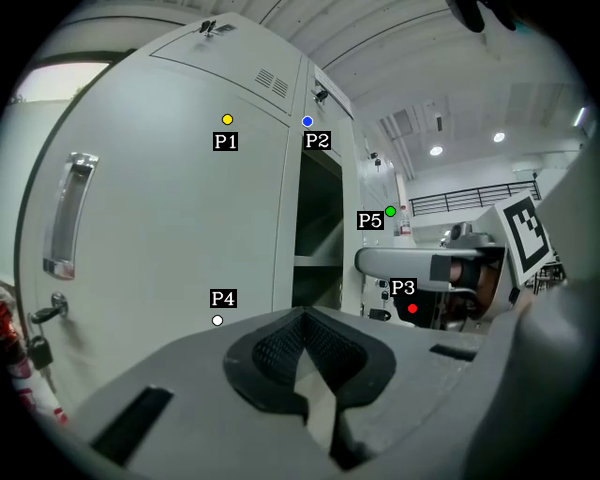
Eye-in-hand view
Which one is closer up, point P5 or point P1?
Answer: point P1
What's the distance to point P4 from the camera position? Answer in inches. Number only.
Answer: 4.6
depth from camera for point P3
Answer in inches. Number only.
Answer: 4.4
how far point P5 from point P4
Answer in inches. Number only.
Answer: 28.5
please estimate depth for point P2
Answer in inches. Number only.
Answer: 9.3
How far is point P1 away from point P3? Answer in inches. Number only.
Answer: 11.8
